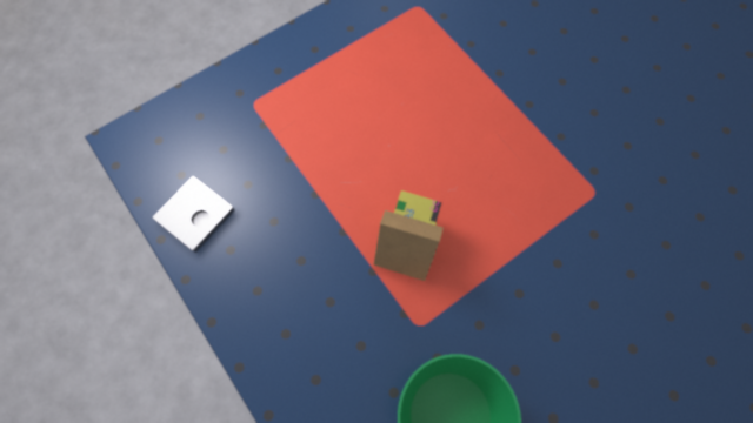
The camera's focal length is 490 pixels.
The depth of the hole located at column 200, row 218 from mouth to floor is 9 millimeters.
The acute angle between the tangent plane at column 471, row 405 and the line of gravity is 90°.
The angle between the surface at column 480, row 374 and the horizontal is 75°.
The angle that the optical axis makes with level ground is 70°.
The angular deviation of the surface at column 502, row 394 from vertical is 13°.
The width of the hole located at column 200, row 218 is 21 millimeters.
